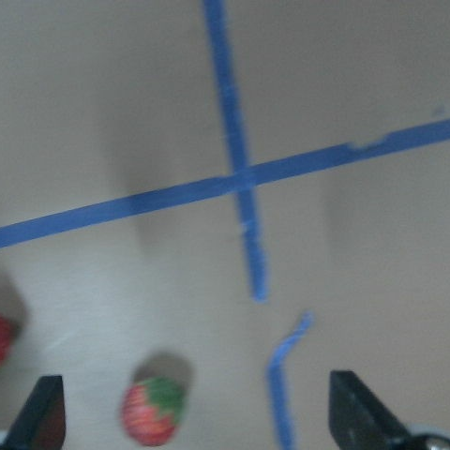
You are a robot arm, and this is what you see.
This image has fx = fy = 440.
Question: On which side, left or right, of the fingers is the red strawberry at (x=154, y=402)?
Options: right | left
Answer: left

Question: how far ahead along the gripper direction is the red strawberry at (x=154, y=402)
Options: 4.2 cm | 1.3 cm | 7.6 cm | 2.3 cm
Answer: 4.2 cm

